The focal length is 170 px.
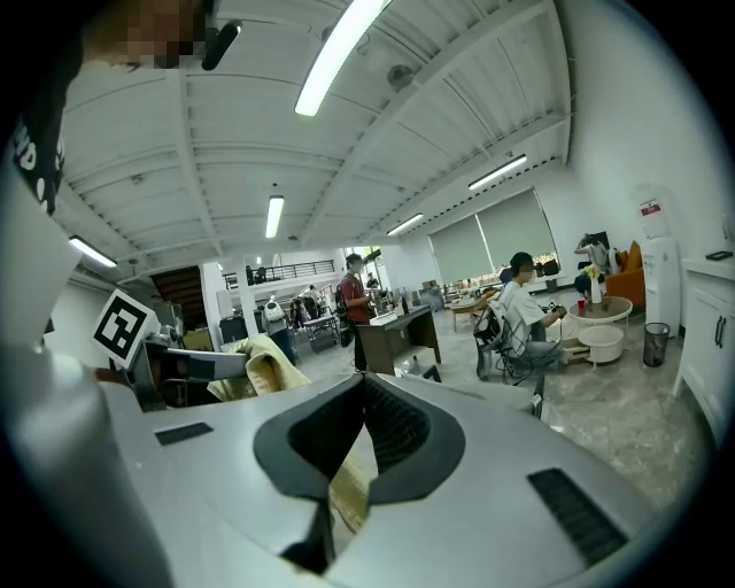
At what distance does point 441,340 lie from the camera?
8.884ft

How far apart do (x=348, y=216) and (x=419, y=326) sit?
2.876 meters

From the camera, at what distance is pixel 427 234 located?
4.606m

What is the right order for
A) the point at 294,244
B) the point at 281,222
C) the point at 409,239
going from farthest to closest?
the point at 409,239
the point at 294,244
the point at 281,222

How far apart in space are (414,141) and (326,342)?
437.4 centimetres

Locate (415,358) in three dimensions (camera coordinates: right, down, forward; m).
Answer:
(0.665, 0.951, 2.311)

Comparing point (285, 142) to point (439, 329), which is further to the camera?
point (439, 329)

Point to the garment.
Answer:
(258, 369)

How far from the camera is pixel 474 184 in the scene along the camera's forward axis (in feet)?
8.419

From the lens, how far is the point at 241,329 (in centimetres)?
333.6

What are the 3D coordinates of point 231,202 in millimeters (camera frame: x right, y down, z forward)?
(-2085, -1359, 2076)

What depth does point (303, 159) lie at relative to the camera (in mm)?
1808

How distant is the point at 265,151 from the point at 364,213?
2.507 meters

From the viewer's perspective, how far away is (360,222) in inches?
163.01

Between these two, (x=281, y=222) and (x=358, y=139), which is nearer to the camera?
(x=358, y=139)

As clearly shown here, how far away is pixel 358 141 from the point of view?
5.652ft

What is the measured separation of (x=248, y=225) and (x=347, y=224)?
2.230 meters

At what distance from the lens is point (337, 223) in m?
3.926
